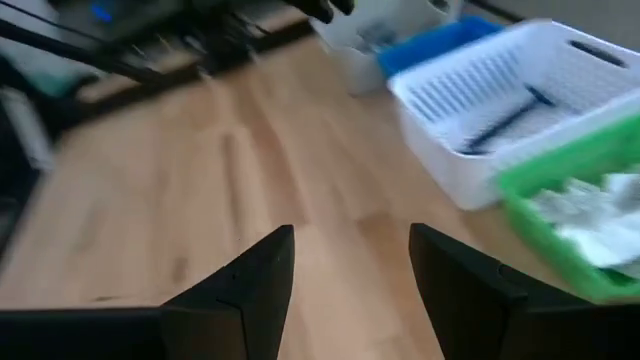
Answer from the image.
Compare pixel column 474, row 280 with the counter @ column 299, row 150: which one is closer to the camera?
It looks like pixel column 474, row 280 is nearer.
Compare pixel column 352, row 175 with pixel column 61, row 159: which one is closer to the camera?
It looks like pixel column 352, row 175 is nearer.
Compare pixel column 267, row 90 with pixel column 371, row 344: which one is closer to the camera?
It looks like pixel column 371, row 344 is nearer.
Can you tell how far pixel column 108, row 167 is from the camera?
The depth is 527 millimeters.
